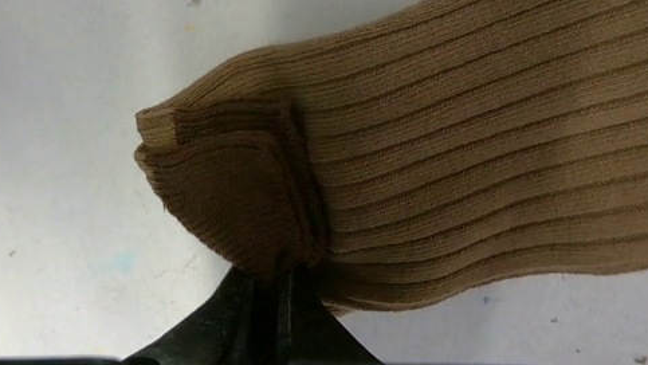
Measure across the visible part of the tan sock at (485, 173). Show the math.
Actual size ~ 6.6 cm
Opposite edges: (416, 5), (527, 273)
Size in pixels = sqrt((527 - 416)**2 + (273 - 5)**2) = 290 px
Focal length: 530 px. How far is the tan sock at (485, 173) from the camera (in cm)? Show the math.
Depth = focal length * actual size / size in pixels = 530 * 6.6 / 290 = 12.1 cm
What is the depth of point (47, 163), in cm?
16.8
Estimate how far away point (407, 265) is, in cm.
12.7
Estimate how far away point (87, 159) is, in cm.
16.2
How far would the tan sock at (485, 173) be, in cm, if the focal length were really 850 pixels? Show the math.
Depth = focal length * actual size / size in pixels = 850 * 6.6 / 290 = 19.3 cm
